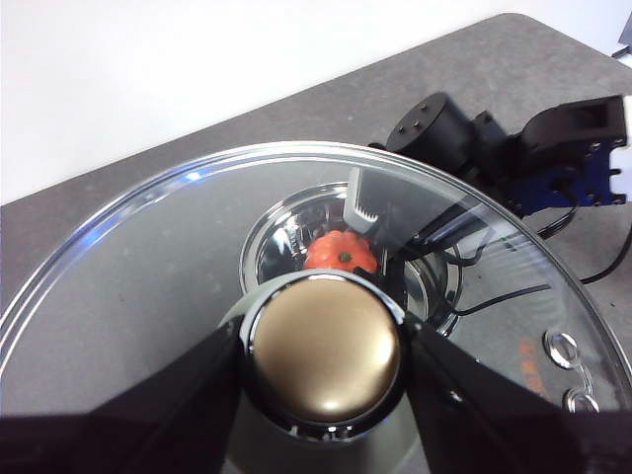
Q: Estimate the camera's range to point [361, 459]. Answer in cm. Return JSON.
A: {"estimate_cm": 12.5}
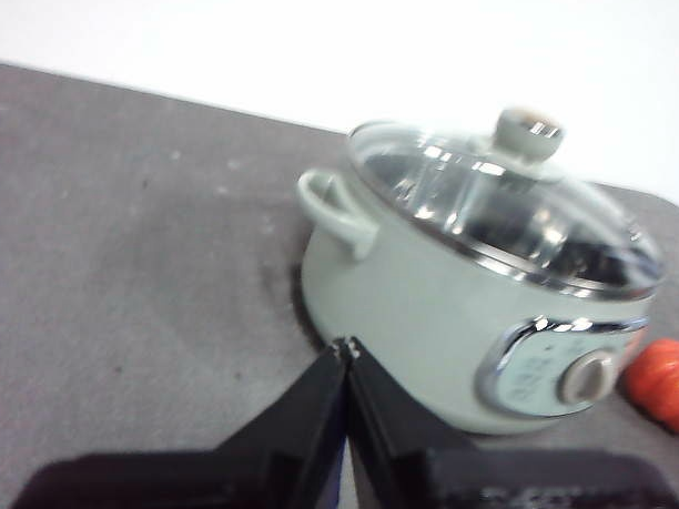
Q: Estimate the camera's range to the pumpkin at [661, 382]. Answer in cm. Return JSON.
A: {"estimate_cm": 41.6}
